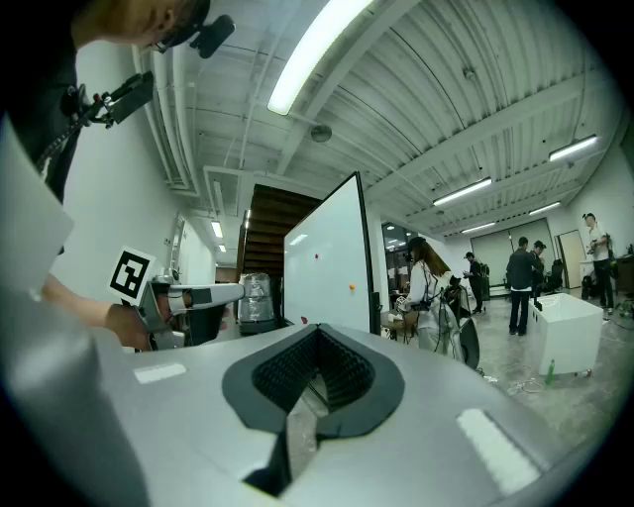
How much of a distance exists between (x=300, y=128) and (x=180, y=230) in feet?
8.862

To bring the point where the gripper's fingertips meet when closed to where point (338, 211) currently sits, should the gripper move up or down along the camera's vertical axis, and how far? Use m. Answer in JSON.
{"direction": "up", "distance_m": 0.270}

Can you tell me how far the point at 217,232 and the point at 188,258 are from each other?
3.378 ft

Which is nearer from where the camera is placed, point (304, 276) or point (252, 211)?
point (304, 276)

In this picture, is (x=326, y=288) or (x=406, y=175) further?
(x=406, y=175)

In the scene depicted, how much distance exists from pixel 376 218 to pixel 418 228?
180.4cm

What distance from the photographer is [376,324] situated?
1.711ft

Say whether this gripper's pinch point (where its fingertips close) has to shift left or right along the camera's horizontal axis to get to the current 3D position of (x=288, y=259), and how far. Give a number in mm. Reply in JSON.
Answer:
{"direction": "left", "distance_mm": 290}

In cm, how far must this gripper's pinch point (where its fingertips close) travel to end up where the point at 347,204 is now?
70.1

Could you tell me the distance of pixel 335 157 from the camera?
74.34 inches

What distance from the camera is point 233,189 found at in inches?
93.38

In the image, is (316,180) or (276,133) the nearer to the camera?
(276,133)

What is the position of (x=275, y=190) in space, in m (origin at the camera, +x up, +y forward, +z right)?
(1.014, 2.342, -0.716)

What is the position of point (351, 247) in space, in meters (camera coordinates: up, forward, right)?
(0.020, 0.688, 0.151)

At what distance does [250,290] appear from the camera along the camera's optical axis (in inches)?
99.57

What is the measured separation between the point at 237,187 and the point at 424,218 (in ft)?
14.233

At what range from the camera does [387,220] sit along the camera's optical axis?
132.02 inches

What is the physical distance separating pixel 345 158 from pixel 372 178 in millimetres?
682

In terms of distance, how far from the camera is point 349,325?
25.40 inches

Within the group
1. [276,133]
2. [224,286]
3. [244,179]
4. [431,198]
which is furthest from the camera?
[431,198]

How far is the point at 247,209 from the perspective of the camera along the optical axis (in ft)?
9.277

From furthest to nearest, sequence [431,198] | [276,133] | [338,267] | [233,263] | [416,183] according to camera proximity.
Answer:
[233,263] → [431,198] → [416,183] → [276,133] → [338,267]

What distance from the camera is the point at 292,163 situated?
196.2 centimetres

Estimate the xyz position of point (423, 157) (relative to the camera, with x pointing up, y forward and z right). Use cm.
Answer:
(131.2, 164.2, 146.7)

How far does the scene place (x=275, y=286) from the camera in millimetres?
2939

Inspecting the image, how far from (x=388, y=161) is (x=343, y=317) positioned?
224.1 centimetres

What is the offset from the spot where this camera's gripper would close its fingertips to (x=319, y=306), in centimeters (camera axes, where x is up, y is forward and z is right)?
(-28.8, 78.4, 1.1)
